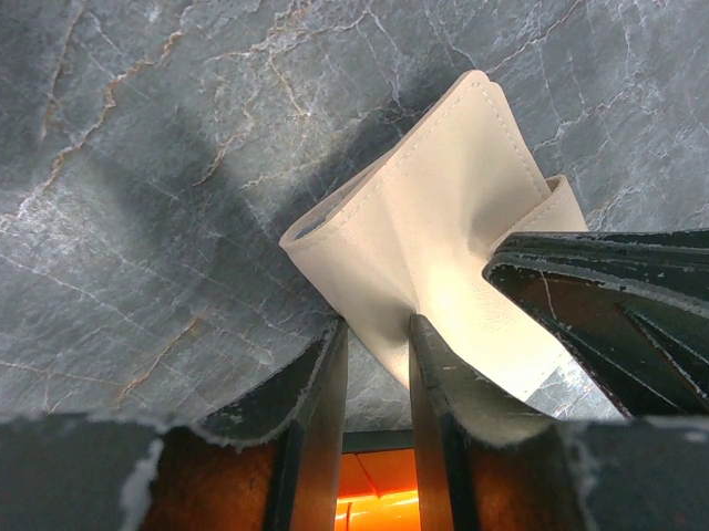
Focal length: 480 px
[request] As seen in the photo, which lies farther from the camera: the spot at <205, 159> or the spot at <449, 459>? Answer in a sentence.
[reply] Looking at the spot at <205, 159> and the spot at <449, 459>, the one further back is the spot at <205, 159>.
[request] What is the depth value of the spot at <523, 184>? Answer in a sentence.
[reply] The z-distance from the camera to the spot at <523, 184> is 5.6 in.
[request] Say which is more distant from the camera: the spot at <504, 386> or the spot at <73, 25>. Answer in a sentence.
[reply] In this photo, of the spot at <504, 386> and the spot at <73, 25>, the more distant one is the spot at <504, 386>.
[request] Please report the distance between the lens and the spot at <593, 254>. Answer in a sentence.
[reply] The estimated depth of the spot at <593, 254> from the camera is 4.5 in.
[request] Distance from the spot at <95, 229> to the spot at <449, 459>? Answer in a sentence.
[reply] distance from the spot at <449, 459> to the spot at <95, 229> is roughly 3.9 in
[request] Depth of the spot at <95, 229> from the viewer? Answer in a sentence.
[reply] The distance between the camera and the spot at <95, 229> comes out to 4.7 in.
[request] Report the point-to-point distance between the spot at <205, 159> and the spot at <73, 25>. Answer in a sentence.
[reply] As the crow flies, the spot at <205, 159> to the spot at <73, 25> is 1.5 in.
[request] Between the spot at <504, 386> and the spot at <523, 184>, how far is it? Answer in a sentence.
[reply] The spot at <504, 386> lies at a distance from the spot at <523, 184> of about 3.1 in.
